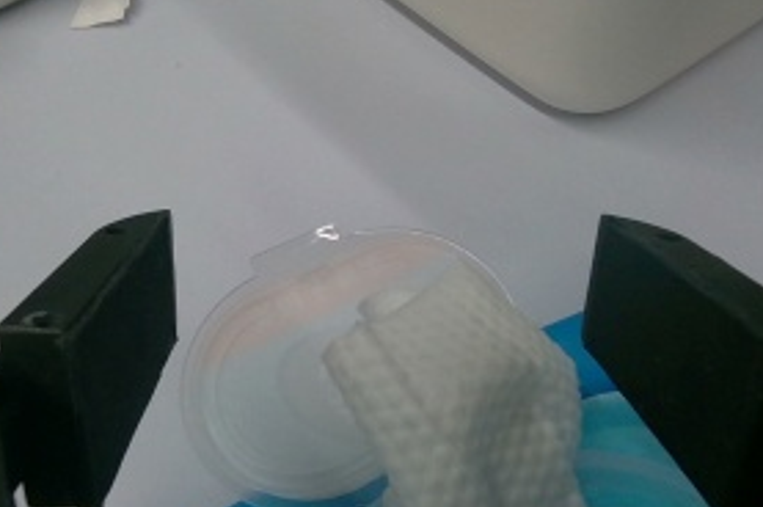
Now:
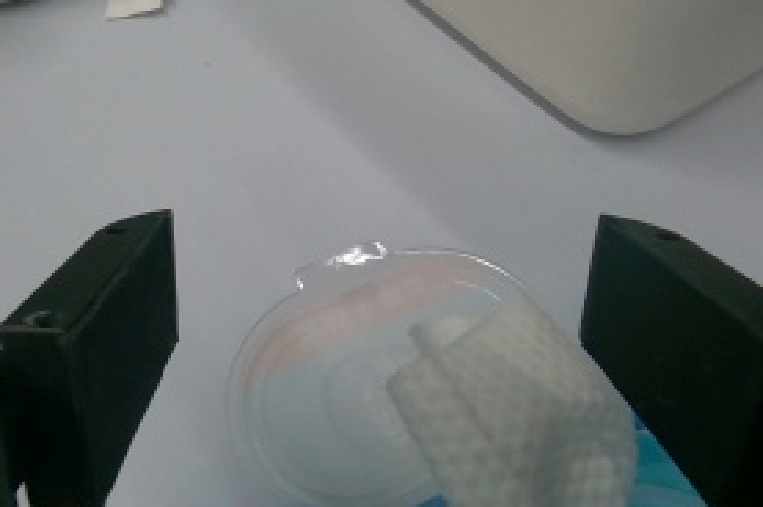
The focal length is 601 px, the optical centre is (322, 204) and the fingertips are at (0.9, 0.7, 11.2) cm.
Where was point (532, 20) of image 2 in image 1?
[496, 6]
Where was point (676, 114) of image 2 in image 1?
[644, 90]
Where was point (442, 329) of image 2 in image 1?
[386, 302]
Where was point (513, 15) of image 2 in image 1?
[478, 2]
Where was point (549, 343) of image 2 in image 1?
[489, 310]
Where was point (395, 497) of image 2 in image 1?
[349, 473]
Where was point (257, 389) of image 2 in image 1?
[213, 372]
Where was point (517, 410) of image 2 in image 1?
[449, 375]
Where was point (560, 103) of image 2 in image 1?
[529, 86]
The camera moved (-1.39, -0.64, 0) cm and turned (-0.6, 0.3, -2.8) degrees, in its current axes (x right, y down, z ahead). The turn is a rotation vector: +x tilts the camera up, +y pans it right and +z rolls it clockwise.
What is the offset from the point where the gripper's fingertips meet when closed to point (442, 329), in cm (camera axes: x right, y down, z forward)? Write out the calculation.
In image 1: (386, 302)
Lens distortion: small
Corrected for the turn = (386, 302) rotated by (0.6, -0.3, 2.8) degrees = (378, 298)
Parallax in x = 378 − 442 = -64 px
Pixels from centre = 378 − 322 = 56 px
Depth = (focal length × move right − pixels from centre × move ahead) / parallax = (601 × (-1.39) − 56 × 0) / (-64) = (-835.39 − 0) / (-64) = -835.39 / (-64) = 13.1 cm
Right of the camera = (x − centre x) × depth / focal length = (442 − 322) × 13.1 / 601 = 2.6 cm
Down from the camera = (y − centre y) × depth / focal length = (329 − 204) × 13.1 / 601 = 2.7 cm
From the fingertips = (right, down, depth) − fingertips = (2.6, 2.7, 13.1) − (0.9, 0.7, 11.2) = (1.7, 2.0, 1.9) cm
Is that point where the fingertips would close? no
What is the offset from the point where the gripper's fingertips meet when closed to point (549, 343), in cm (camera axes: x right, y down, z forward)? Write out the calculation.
In image 1: (489, 310)
Lens distortion: small
Corrected for the turn = (489, 310) rotated by (0.6, -0.3, 2.8) degrees = (480, 311)
Parallax in x = 480 − 549 = -69 px
Pixels from centre = 480 − 322 = 158 px
Depth = (focal length × move right − pixels from centre × move ahead) / parallax = (601 × (-1.39) − 158 × 0) / (-69) = (-835.39 − 0) / (-69) = -835.39 / (-69) = 12.1 cm
Right of the camera = (x − centre x) × depth / focal length = (549 − 322) × 12.1 / 601 = 4.6 cm
Down from the camera = (y − centre y) × depth / focal length = (343 − 204) × 12.1 / 601 = 2.8 cm
From the fingertips = (right, down, depth) − fingertips = (4.6, 2.8, 12.1) − (0.9, 0.7, 11.2) = (3.7, 2.1, 0.9) cm
Is that point where the fingertips would close? no
